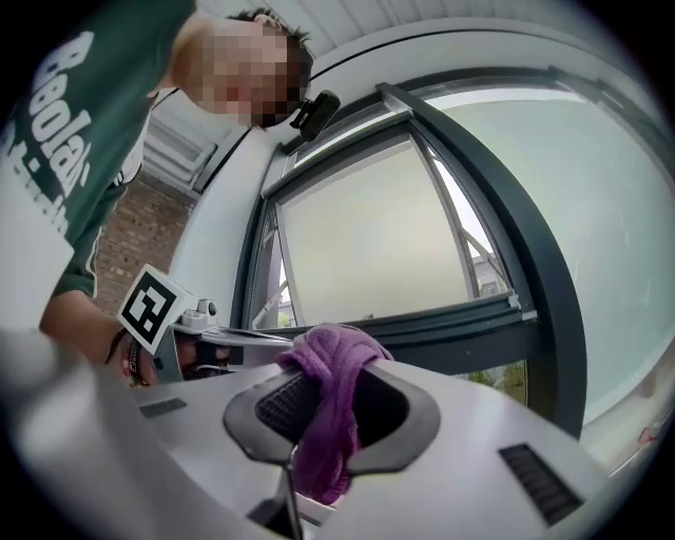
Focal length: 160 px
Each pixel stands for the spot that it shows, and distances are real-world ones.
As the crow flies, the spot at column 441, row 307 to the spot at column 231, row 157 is 115.9 cm.
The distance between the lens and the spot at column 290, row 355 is 8.6 cm.
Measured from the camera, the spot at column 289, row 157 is 113.2 cm away.
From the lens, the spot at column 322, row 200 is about 77.4 cm away.
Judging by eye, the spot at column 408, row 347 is 27.9 cm from the camera.
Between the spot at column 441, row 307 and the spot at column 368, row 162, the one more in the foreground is the spot at column 441, row 307.
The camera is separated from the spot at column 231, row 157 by 69.4 cm.
